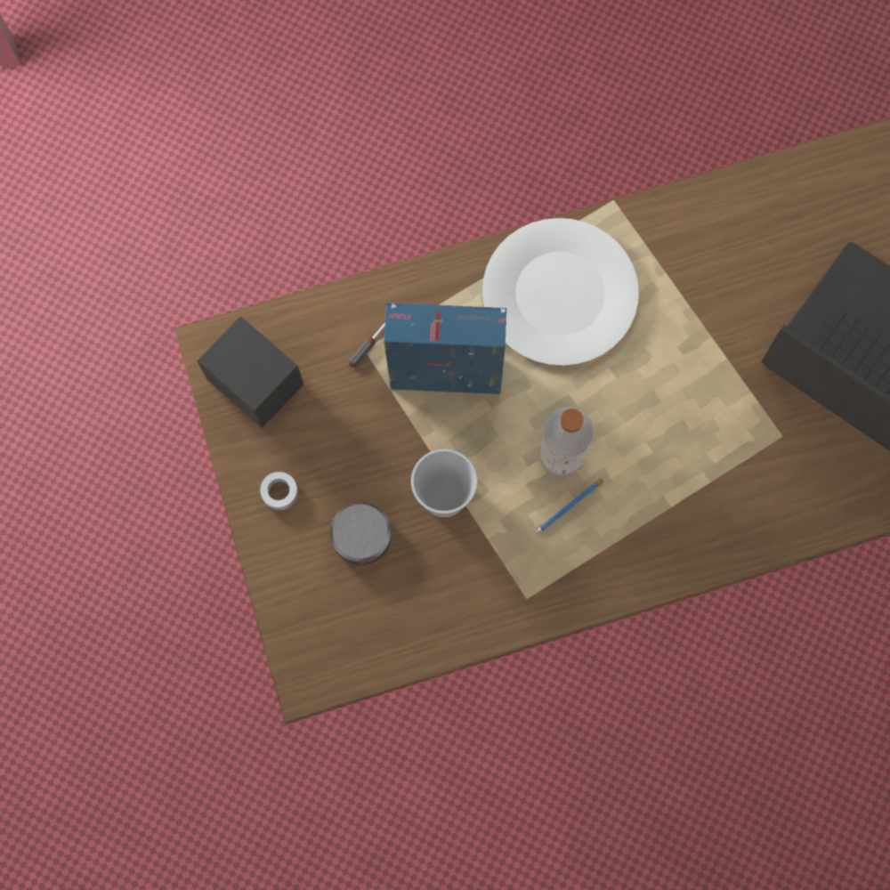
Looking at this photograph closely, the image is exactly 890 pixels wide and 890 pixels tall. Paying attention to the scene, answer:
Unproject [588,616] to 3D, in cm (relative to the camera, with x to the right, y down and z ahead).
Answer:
(20.1, 23.9, 211.1)

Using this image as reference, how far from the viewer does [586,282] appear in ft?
7.33

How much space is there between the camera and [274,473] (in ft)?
7.04

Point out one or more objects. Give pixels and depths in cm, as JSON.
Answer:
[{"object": "bottle", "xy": [566, 440], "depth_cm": 202.3}, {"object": "can", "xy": [360, 533], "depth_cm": 210.7}]

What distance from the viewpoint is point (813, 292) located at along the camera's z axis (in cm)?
221.9

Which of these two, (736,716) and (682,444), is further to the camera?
(736,716)

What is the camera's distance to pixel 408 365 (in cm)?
208.1

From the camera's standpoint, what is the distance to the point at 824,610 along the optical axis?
9.164ft

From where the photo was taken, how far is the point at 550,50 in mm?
3089

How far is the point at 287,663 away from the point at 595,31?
5.294ft

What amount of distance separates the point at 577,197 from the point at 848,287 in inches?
35.07

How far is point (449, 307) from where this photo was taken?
2.00 meters

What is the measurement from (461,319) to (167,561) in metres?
1.06

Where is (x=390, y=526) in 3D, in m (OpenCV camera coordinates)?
(-0.077, 0.114, 2.115)

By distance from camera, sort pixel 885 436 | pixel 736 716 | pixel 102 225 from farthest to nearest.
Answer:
pixel 102 225 → pixel 736 716 → pixel 885 436

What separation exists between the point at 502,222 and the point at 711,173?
2.523ft

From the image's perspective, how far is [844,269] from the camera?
2228mm

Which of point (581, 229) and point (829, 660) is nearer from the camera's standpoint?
point (581, 229)
